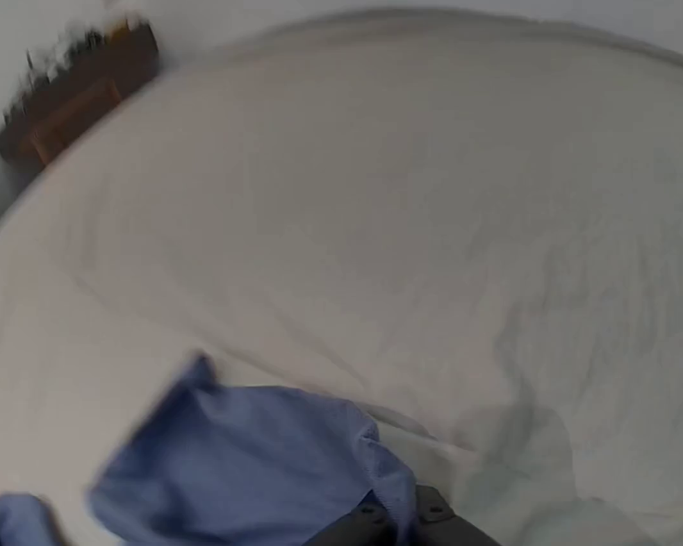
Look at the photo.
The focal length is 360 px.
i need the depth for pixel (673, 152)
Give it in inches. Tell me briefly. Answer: Pixel (673, 152) appears at a camera distance of 9.8 in.
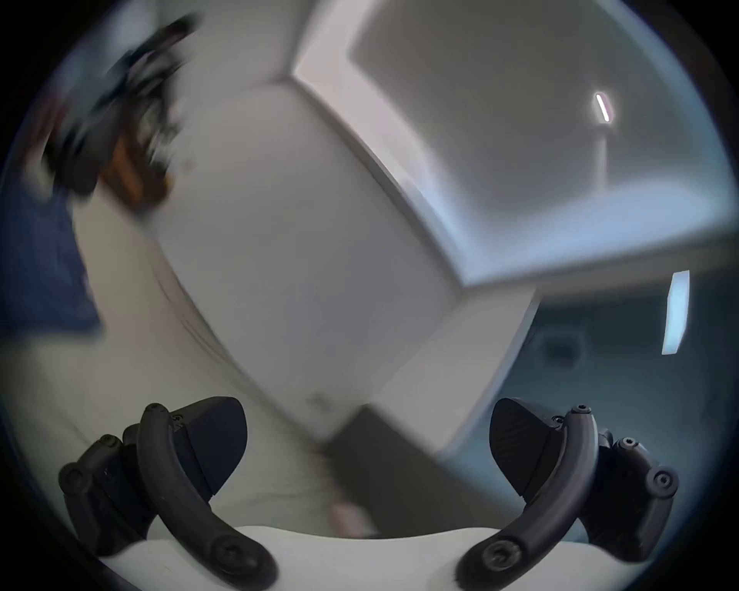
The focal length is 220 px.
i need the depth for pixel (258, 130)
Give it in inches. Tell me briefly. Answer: Pixel (258, 130) appears at a camera distance of 57.5 in.
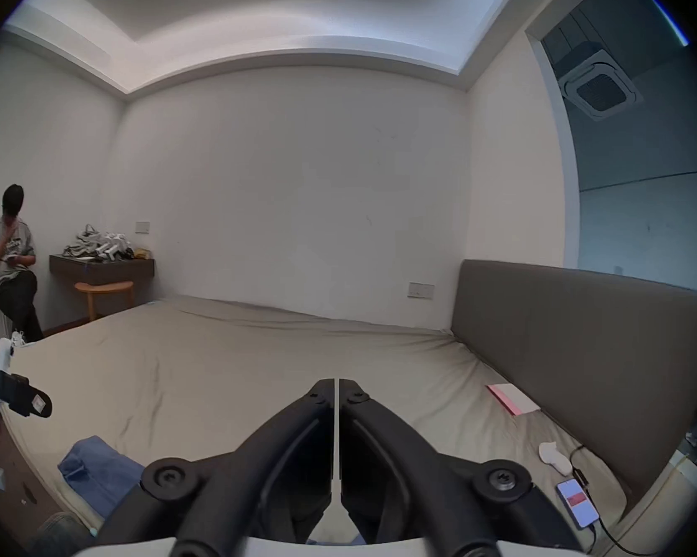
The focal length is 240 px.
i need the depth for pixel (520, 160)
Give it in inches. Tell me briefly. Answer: Pixel (520, 160) appears at a camera distance of 35.6 in.
